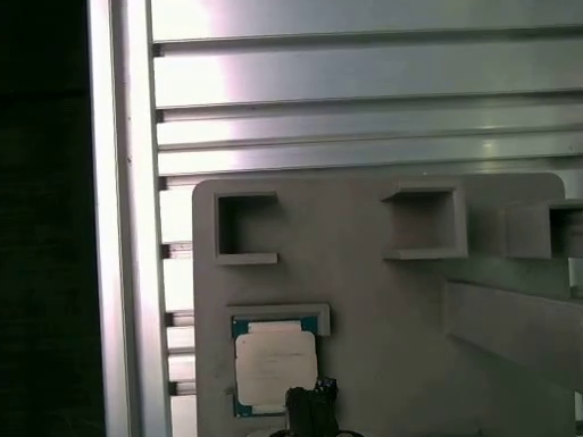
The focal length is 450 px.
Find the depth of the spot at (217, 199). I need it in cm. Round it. ~22 centimetres
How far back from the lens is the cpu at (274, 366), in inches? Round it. ~9 inches
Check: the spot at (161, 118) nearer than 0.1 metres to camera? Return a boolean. false
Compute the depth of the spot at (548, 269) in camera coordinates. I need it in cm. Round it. ~26 centimetres
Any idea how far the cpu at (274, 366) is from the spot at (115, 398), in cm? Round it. ~10 centimetres
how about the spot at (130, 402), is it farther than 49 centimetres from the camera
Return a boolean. false
